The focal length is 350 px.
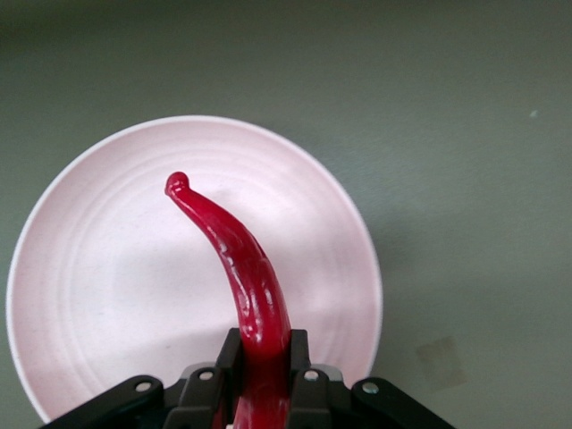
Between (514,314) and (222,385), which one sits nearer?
(222,385)

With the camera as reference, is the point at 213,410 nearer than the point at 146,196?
Yes

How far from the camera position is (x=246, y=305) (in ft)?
0.452

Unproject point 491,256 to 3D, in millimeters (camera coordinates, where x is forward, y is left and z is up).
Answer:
(202, -119, -23)

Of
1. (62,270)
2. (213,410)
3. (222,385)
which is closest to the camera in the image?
(213,410)

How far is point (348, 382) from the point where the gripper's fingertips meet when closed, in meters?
0.051

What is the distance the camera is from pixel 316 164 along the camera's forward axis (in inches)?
7.06

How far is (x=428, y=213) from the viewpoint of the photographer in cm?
20.5

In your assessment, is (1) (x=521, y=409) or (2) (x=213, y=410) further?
(1) (x=521, y=409)

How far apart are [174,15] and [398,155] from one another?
0.164 meters

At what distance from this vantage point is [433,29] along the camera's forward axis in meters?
0.210

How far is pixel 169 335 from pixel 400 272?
141 mm

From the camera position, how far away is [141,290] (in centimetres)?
20.3

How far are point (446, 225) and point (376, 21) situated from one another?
5.17 inches

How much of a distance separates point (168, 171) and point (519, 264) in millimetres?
213

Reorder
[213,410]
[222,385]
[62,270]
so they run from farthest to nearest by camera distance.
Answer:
[62,270] > [222,385] > [213,410]

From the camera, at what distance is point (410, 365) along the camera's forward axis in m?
0.201

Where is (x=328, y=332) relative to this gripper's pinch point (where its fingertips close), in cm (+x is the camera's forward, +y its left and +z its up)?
(3.0, -3.3, -0.2)

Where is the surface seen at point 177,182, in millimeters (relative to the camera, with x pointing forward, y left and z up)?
(146, 47, 15)

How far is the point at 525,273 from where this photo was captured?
20.1 cm

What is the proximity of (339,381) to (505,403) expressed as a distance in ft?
0.450

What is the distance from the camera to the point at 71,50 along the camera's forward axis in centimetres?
21.6

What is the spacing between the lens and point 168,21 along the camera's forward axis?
21.5cm

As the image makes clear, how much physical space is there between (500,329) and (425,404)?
0.061 meters

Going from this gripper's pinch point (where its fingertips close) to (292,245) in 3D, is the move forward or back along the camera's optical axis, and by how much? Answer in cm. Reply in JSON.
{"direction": "forward", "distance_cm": 3.6}

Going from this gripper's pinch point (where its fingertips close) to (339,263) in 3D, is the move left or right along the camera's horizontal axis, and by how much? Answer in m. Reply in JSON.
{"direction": "right", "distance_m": 0.038}

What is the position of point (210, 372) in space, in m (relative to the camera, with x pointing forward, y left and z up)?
(0.120, 0.027, -0.053)
